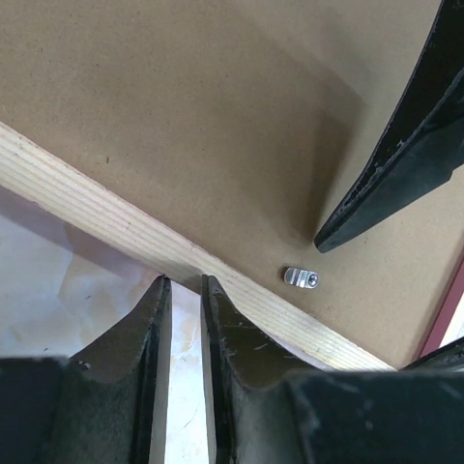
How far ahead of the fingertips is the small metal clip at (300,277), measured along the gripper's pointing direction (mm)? 23 mm
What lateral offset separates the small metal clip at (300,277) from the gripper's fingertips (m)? 0.05 m right
